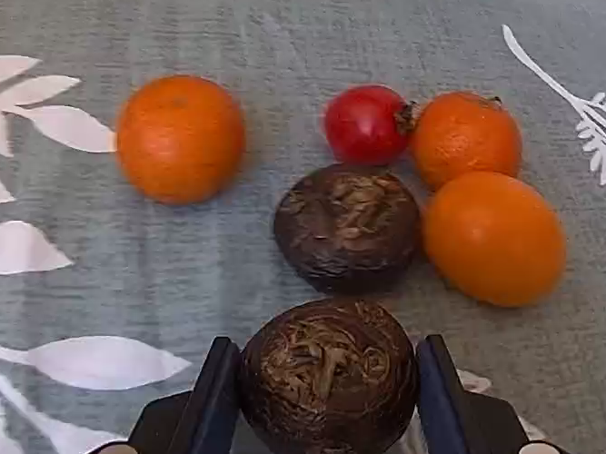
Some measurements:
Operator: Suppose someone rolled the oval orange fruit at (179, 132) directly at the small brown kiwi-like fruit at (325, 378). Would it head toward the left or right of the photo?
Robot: right
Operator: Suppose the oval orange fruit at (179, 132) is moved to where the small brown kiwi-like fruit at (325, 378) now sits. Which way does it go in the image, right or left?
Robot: right
